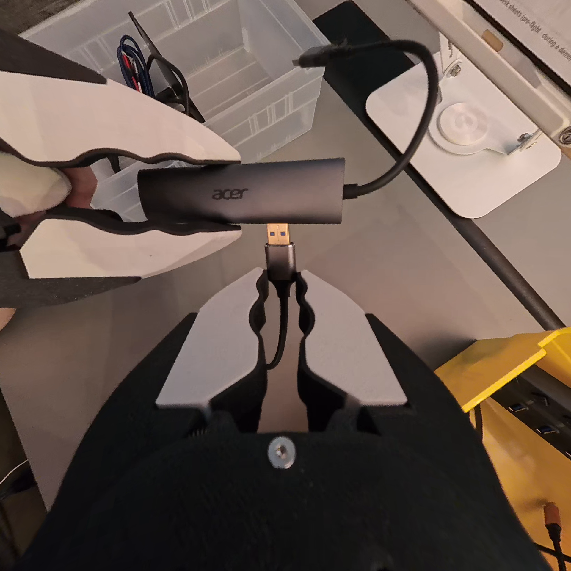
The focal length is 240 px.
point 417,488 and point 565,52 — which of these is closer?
point 417,488

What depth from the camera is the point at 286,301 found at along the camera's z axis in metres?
0.14

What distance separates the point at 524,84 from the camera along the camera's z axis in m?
0.17

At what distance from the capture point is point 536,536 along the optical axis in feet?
0.78

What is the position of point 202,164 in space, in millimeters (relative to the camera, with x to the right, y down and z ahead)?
(-38, -56, 110)

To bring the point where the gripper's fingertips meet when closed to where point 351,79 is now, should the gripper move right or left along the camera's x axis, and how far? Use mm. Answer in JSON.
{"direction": "right", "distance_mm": 97}

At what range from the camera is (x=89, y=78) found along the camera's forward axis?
86 millimetres

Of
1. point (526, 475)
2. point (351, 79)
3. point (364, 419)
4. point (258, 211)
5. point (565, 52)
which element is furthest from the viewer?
point (351, 79)

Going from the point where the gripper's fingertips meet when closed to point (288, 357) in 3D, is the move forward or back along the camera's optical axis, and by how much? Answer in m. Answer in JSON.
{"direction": "forward", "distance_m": 0.139}

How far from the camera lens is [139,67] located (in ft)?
0.96

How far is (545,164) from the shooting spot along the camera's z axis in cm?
30.6

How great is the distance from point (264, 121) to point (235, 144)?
42 mm

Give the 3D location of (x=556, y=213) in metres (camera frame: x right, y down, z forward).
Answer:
(0.338, -0.090, 0.299)

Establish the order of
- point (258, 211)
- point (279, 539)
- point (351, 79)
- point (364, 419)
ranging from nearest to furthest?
point (279, 539)
point (364, 419)
point (258, 211)
point (351, 79)

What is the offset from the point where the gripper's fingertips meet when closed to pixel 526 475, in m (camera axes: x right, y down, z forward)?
(0.250, 0.203, 0.102)

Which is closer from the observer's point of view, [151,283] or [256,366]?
[256,366]

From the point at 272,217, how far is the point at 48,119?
8.9 centimetres

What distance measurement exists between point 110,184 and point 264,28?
0.921 feet

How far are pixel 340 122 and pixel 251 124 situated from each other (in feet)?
0.48

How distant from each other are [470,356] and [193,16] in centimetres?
53.0

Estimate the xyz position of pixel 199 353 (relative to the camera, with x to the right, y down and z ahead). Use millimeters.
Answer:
(-28, 22, 78)

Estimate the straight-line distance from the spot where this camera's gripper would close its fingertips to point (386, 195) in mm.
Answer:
243

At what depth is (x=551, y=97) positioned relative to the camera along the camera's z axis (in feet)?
0.55

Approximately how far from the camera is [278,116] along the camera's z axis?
0.908ft

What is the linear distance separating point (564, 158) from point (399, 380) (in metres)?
0.45

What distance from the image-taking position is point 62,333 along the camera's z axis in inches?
11.86

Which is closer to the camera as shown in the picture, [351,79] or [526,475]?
[526,475]
